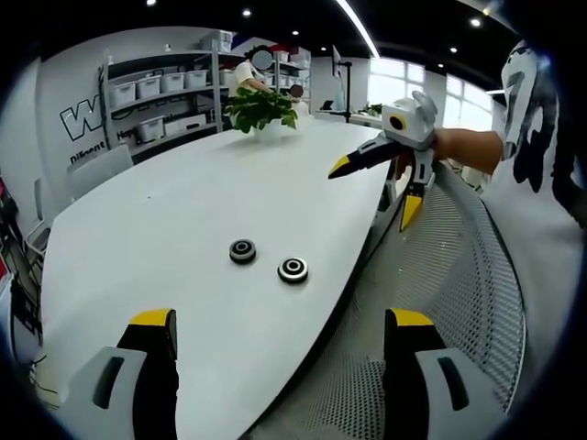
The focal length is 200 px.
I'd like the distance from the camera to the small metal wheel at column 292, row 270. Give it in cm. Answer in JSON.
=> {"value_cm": 27}
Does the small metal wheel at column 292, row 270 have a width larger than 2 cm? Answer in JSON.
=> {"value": true}
